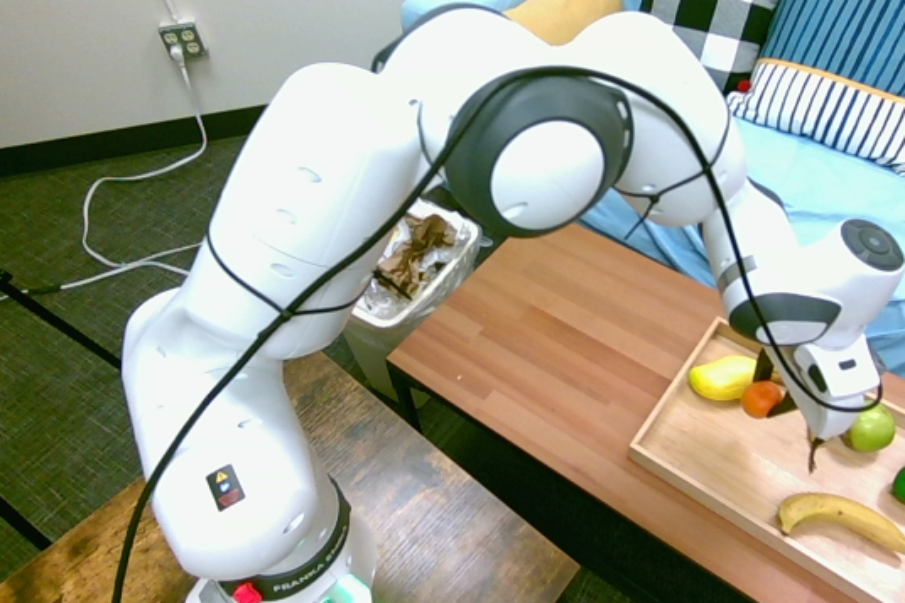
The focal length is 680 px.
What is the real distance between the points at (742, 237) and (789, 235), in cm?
5.4
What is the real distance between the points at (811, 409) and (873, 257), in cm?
24.0
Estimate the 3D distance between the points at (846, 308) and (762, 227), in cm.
12.0
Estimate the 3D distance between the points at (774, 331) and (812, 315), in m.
0.04
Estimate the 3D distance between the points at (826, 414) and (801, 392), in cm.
5.8
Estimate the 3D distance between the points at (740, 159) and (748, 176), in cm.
2.2
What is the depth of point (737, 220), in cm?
75.0
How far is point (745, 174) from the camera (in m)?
0.54
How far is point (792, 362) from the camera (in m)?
0.85
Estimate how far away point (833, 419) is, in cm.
78.5
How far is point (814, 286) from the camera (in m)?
0.69
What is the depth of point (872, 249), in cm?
68.1
